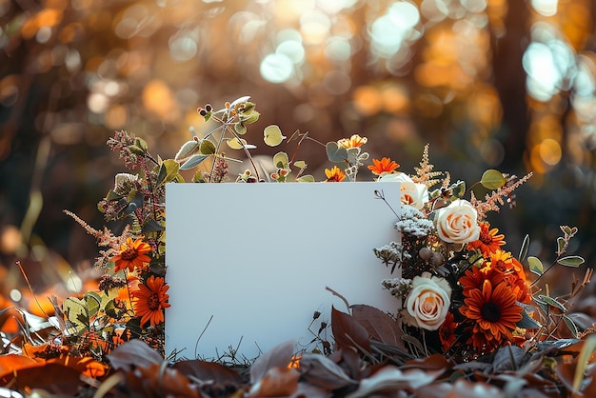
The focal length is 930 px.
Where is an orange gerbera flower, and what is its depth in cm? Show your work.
Pixel: (491, 314)
Edges: (489, 281), (489, 348)
Size in the image = 348 - 281 = 67 px
True size: about 7.5 cm
Distance = focal length * true size / size in the image = 930 * 7.5 / 67 = 104.1 cm
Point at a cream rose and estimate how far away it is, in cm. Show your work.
Pixel: (427, 302)
Edges: (421, 327), (435, 276)
Size in the image = sqrt((435 - 421)^2 + (327 - 276)^2) = 53 px
True size: about 5.7 cm
Distance = focal length * true size / size in the image = 930 * 5.7 / 53 = 100.0 cm
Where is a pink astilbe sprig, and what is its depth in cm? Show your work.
Pixel: (104, 239)
Edges: (63, 210), (119, 250)
Size in the image = sqrt((119 - 63)^2 + (250 - 210)^2) = 69 px
True size: about 8.2 cm
Distance = focal length * true size / size in the image = 930 * 8.2 / 69 = 110.5 cm
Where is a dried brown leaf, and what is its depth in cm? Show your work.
Pixel: (208, 371)
Edges: (172, 365), (242, 380)
Size in the image = sqrt((242 - 172)^2 + (380 - 365)^2) = 72 px
True size: about 6.8 cm
Distance = focal length * true size / size in the image = 930 * 6.8 / 72 = 87.8 cm
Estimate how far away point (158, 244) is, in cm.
112.0
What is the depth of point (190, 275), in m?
1.05
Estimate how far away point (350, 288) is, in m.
1.06
